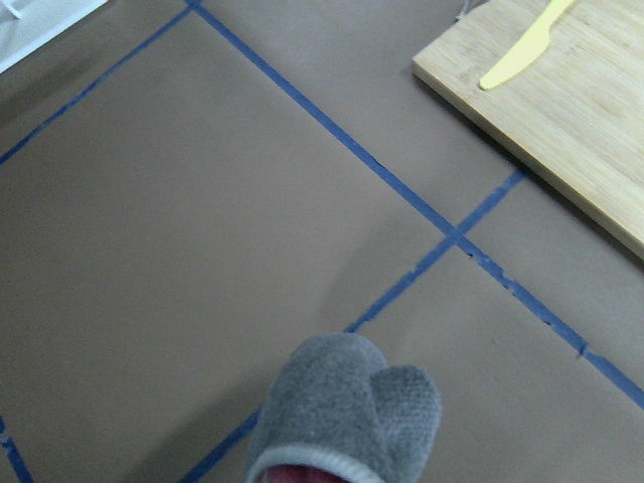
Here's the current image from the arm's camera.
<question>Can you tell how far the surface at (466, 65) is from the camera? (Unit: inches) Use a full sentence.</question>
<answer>The camera is separated from the surface at (466, 65) by 16.5 inches.</answer>
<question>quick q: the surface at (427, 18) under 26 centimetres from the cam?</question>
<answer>no</answer>
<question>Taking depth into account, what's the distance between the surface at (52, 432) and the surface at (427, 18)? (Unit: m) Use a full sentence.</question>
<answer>The estimated distance from the surface at (427, 18) to the surface at (52, 432) is 0.514 metres.</answer>
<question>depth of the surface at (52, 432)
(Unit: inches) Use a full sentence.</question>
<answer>The camera sees the surface at (52, 432) at a depth of 15.4 inches.</answer>
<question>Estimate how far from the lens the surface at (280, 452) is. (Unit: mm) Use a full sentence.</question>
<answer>Measured from the camera, the surface at (280, 452) is 205 millimetres away.</answer>
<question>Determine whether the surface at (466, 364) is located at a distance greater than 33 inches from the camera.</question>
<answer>no</answer>
